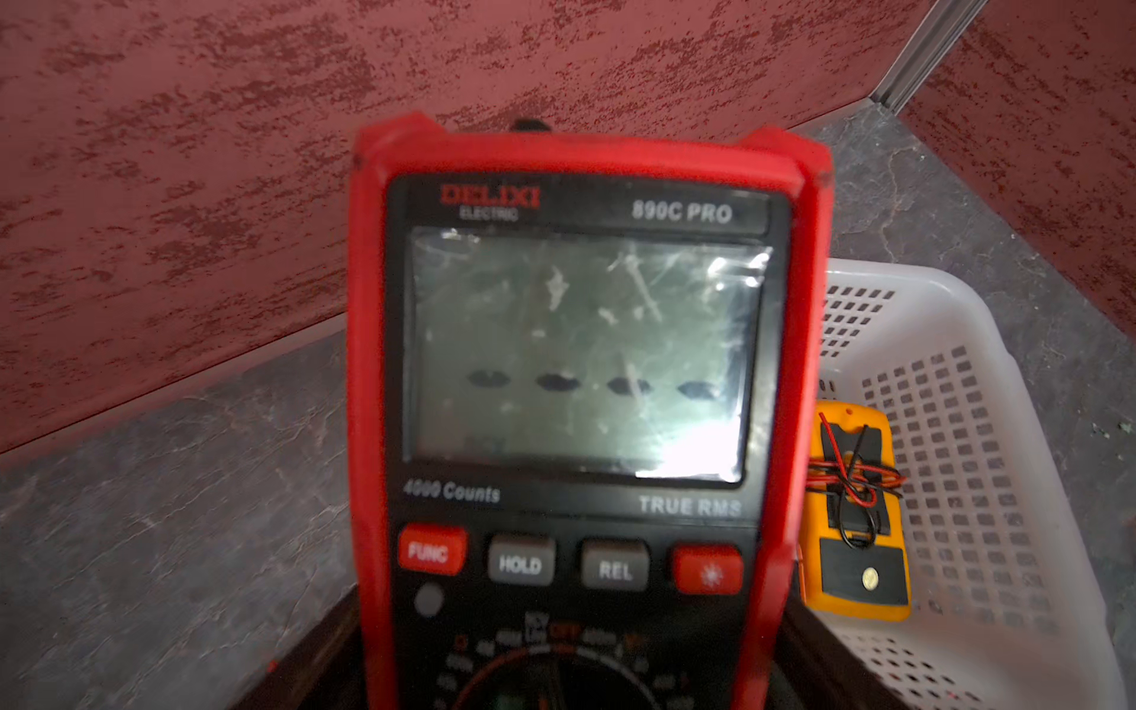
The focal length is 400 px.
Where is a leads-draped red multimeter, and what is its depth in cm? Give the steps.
Position in the image: (586, 284)
Edge pixels: (349, 409), (811, 429)
Apparent size = √((811 - 349)² + (429 - 409)²) = 462 px
Real size ≈ 7.4 cm
Distance = focal length × real size / apparent size = 400 × 7.4 / 462 = 6.4 cm
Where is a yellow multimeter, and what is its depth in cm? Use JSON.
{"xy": [849, 548], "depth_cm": 27.2}
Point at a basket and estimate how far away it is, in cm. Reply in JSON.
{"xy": [1003, 642], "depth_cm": 23.3}
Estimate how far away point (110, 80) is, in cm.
19.8
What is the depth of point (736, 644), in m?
0.07
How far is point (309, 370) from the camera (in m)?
0.37
